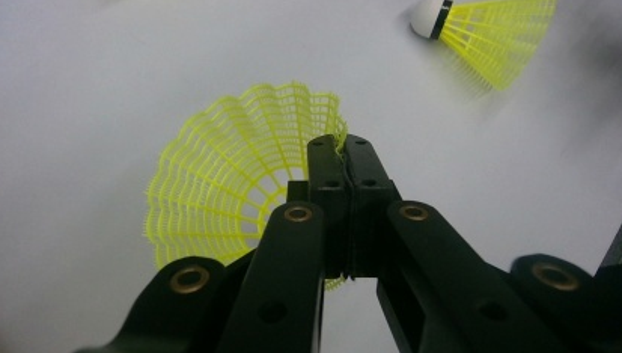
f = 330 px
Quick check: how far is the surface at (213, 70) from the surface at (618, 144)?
About 12.6in.
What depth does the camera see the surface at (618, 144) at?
About 10.4in.
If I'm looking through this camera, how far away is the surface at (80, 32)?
About 7.4in.
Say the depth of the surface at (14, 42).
About 7.1in.
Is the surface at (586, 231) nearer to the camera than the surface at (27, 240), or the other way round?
The surface at (27, 240).
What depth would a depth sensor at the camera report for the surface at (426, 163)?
About 8.7in.
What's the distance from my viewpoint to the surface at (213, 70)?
About 7.9in.
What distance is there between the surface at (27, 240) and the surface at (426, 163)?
About 9.0in.
